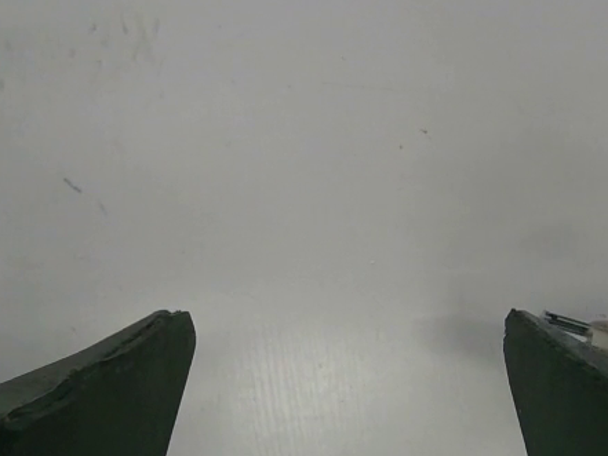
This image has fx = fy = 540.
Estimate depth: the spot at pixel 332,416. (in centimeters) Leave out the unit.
35.4
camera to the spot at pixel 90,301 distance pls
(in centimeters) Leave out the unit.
32.7
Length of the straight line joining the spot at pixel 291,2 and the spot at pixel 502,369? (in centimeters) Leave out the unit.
32.6
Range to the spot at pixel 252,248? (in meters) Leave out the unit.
0.366
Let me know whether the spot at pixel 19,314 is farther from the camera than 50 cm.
No.
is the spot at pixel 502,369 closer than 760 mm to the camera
Yes.
